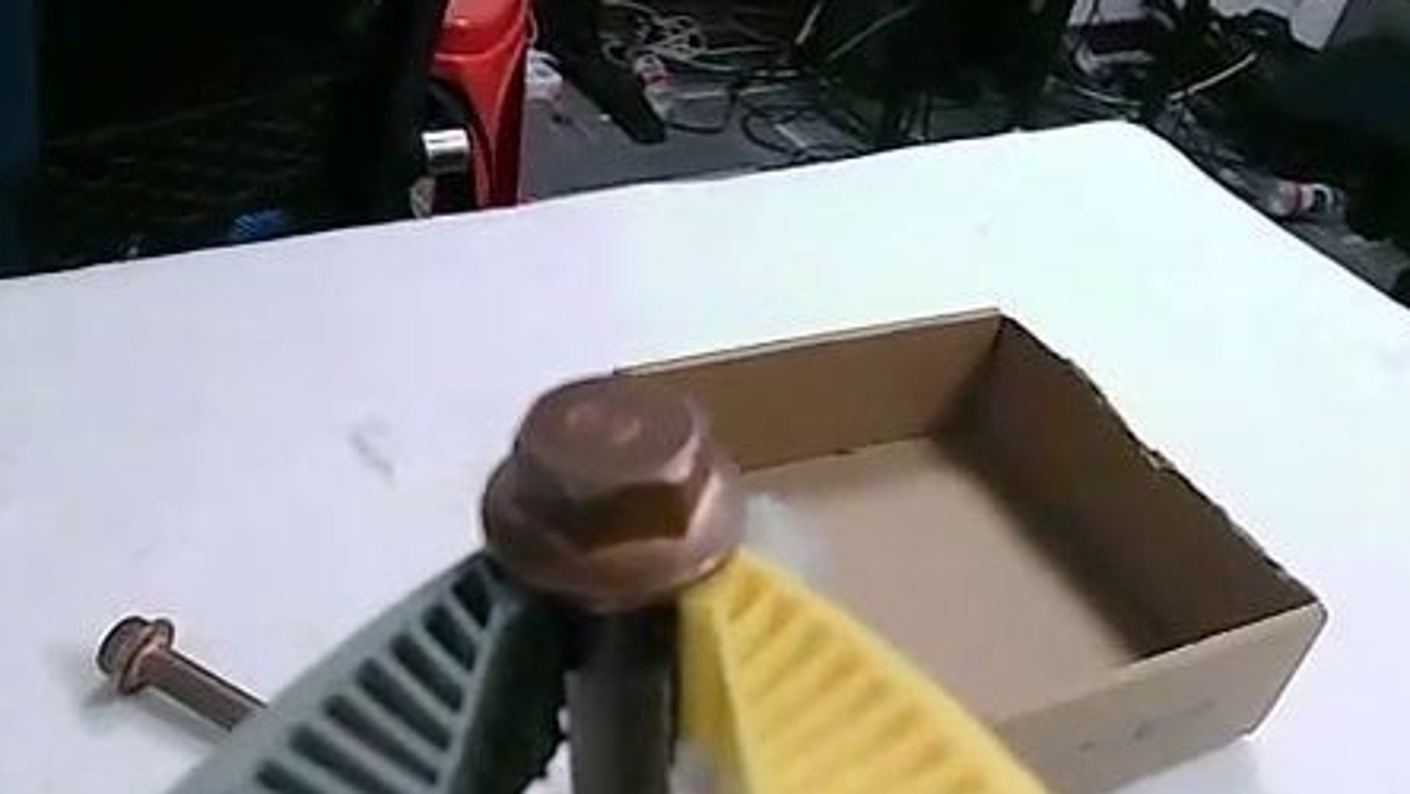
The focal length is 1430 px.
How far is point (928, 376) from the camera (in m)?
0.48
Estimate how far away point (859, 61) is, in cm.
253.6
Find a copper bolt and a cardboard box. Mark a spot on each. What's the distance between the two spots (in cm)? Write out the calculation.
Copper bolt: at (614, 506), depth ≈ 10.8 cm
Cardboard box: at (989, 516), depth ≈ 47.0 cm
Offset in the image plane ≈ 11.2 cm
Depth offset = 47.0 - 10.8 = 36.2 cm
Total distance = sqrt(offset in the image plane^2 + depth offset^2) = sqrt(11.2^2 + 36.2^2) = 37.9 cm
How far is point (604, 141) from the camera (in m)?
2.10
